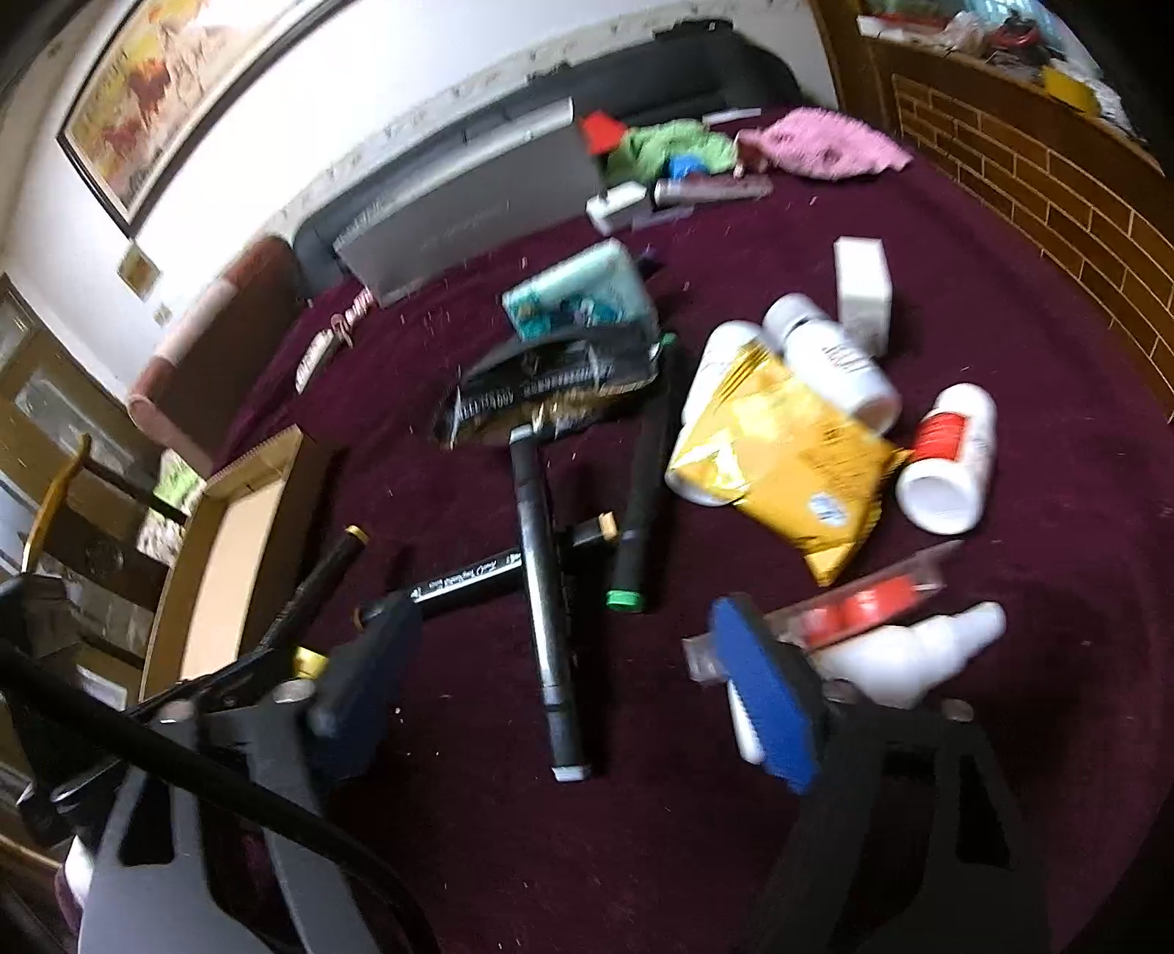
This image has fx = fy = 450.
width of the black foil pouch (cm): 5
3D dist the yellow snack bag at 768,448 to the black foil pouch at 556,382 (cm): 11
